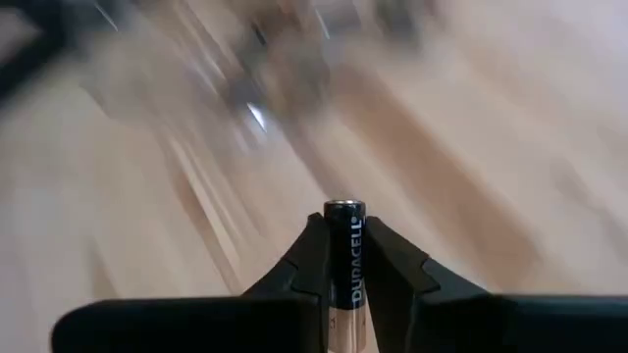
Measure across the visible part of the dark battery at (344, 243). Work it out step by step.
Actual size ≈ 3.1 cm
Edges: (344, 200), (344, 309)
Size in pixels = 309 − 200 = 109 px
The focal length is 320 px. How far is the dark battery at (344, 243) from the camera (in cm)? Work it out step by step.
Depth = focal length × actual size ÷ size in pixels = 320 × 3.1 ÷ 109 = 9.1 cm
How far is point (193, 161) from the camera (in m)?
0.264
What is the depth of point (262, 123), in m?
0.258
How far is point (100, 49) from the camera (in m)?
0.343
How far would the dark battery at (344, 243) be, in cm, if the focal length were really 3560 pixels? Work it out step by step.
Depth = focal length × actual size ÷ size in pixels = 3560 × 3.1 ÷ 109 = 101.2 cm
